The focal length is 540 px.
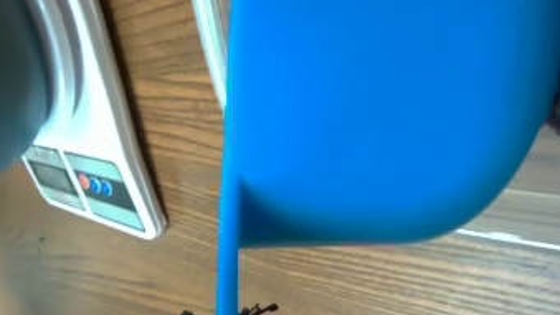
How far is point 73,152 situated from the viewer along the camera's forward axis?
0.357m

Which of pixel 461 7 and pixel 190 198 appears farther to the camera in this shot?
pixel 190 198

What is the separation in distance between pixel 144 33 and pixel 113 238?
191mm

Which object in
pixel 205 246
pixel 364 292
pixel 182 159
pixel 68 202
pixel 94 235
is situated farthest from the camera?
pixel 94 235

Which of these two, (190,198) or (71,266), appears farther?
(71,266)

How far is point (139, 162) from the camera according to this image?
0.333 meters

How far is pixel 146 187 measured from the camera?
0.337 metres

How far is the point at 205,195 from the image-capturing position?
1.044 ft

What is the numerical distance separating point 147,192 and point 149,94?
0.065 metres

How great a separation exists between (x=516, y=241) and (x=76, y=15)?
0.799 ft

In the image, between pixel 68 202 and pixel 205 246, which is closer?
pixel 205 246

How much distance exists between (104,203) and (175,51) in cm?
14.0

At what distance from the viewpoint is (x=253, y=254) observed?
1.025 feet

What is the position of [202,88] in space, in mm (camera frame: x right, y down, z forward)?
(-42, -37, 282)

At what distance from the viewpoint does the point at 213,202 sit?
12.40 inches

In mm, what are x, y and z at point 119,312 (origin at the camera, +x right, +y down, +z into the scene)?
(-143, 138, 467)

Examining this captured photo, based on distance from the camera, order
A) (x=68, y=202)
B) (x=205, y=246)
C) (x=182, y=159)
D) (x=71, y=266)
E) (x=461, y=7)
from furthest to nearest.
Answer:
(x=71, y=266) → (x=68, y=202) → (x=205, y=246) → (x=182, y=159) → (x=461, y=7)

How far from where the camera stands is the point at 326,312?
29.1cm

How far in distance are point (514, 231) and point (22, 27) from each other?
9.91 inches

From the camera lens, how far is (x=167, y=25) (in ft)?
0.916

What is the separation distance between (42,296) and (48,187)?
0.238 meters

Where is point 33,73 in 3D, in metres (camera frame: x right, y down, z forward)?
(-0.135, -0.046, 0.280)

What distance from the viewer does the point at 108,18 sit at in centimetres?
30.9
